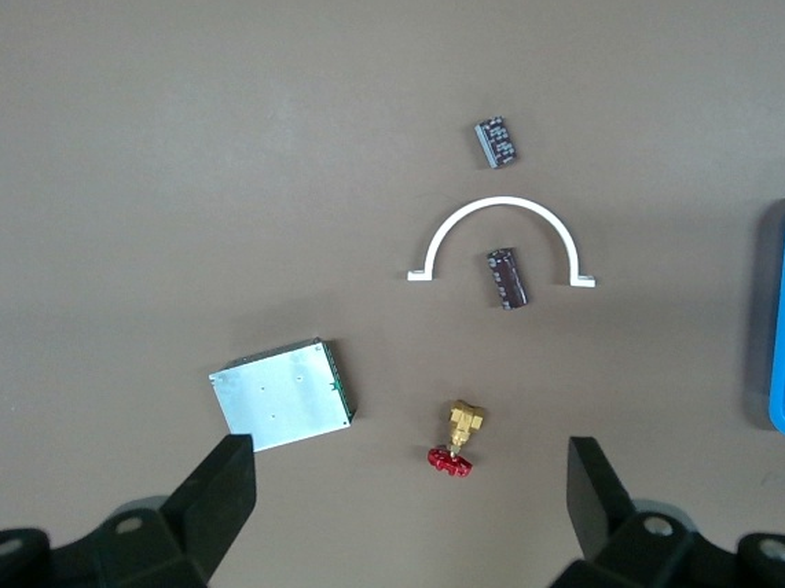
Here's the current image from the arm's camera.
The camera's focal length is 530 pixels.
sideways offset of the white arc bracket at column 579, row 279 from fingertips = 152 mm right.
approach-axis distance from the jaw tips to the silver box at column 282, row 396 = 399 mm.
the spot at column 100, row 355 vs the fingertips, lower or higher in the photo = Higher.
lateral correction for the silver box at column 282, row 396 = Left.
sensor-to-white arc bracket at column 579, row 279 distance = 561 mm.
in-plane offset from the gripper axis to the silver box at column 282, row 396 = 165 mm left, then 116 mm down.
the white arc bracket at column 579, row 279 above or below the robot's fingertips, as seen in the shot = Above.
